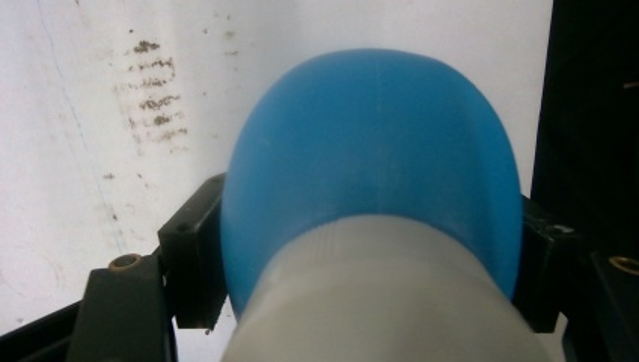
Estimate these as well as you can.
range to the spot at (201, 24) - 20cm.
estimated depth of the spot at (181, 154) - 22cm.
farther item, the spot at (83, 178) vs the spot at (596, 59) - The spot at (596, 59).
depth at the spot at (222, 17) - 19cm.
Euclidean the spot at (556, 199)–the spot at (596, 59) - 13cm.
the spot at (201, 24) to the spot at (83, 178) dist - 14cm.
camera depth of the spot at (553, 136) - 33cm.
